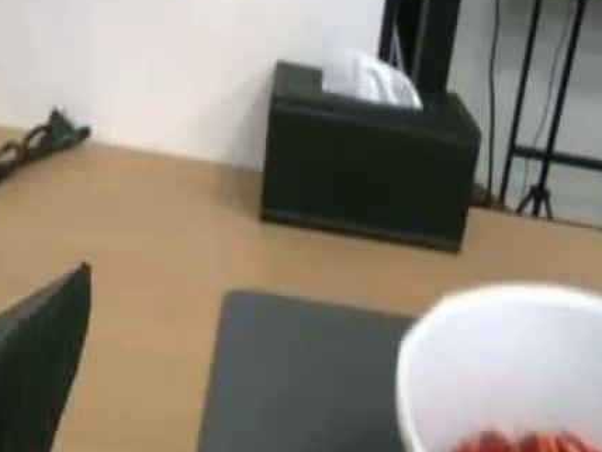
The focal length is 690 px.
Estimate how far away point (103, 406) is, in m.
0.448
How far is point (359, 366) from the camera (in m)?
0.516
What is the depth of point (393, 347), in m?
0.543
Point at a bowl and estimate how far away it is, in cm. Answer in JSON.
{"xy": [512, 361], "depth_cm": 40.3}
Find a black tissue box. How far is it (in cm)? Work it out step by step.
Position in the image: (357, 168)
Opposite edges: (266, 139), (473, 173)
Apparent span = sqrt((473 - 266)^2 + (173 - 139)^2) = 210 px
Actual span ≈ 20.0 cm
Distance from the camera = focal length * actual span / apparent span = 690 * 20.0 / 210 = 65.7 cm
